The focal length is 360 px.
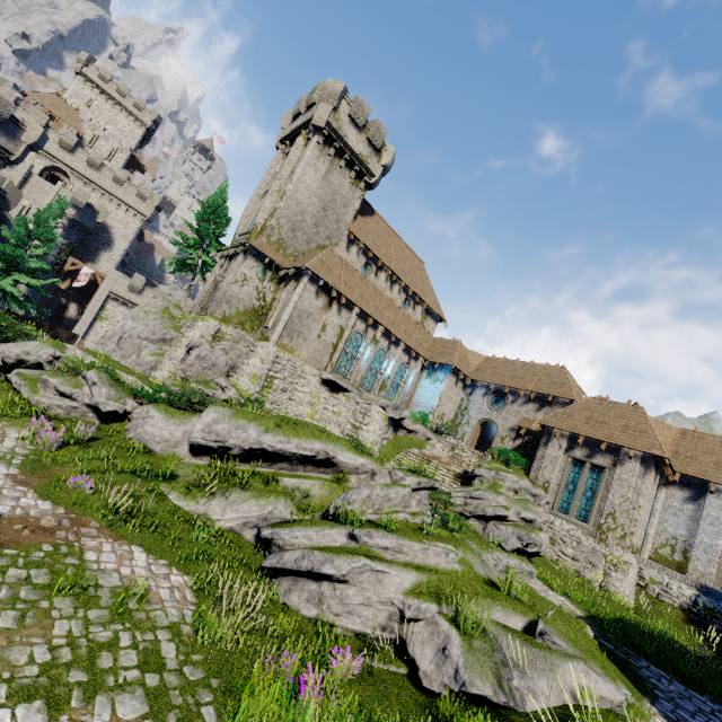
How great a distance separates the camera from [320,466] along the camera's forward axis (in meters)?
13.7

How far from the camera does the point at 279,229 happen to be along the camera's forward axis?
26.3m

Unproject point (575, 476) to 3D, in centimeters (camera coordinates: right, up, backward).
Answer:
(1326, -714, -2228)

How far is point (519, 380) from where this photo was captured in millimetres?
30406

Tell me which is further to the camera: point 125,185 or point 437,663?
point 125,185

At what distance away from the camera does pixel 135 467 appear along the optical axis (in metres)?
11.4

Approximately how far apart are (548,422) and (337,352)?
15333 mm

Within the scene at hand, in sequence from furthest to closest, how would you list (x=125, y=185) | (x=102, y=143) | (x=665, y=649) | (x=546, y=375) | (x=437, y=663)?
1. (x=102, y=143)
2. (x=125, y=185)
3. (x=546, y=375)
4. (x=665, y=649)
5. (x=437, y=663)

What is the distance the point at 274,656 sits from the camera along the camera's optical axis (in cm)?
654

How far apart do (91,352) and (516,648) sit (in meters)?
26.6

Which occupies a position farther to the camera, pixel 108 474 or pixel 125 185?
pixel 125 185

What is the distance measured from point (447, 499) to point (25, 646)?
16.7 m

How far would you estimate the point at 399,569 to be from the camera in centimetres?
849

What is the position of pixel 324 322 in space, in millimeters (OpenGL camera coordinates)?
(-2672, 2837, -26312)

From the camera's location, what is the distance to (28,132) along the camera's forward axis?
2992cm

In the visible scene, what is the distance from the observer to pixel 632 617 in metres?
14.4

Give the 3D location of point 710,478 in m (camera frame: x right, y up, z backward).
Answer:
(19.42, -6.56, -20.08)

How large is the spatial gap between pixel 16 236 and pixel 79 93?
46.6 metres

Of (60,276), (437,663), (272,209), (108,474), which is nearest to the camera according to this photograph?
(437,663)

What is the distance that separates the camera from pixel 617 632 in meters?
11.2

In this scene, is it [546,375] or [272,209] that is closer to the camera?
[272,209]

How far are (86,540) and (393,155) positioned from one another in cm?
3242

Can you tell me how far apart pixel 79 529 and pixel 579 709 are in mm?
10377
